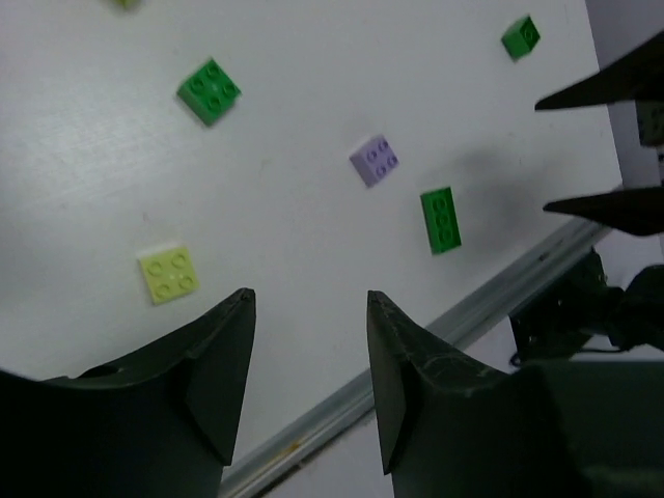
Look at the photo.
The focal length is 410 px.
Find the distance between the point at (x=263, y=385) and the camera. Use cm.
33.2 centimeters from the camera.

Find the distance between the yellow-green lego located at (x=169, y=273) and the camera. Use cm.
27.6 centimeters from the camera.

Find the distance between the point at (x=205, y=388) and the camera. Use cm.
9.1 centimeters from the camera.

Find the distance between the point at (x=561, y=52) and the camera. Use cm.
53.6 centimeters from the camera.

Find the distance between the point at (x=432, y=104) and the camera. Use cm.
42.0 centimeters from the camera.

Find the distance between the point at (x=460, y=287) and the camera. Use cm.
44.6 centimeters from the camera.

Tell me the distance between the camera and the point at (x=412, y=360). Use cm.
Close to 8.3 centimeters.

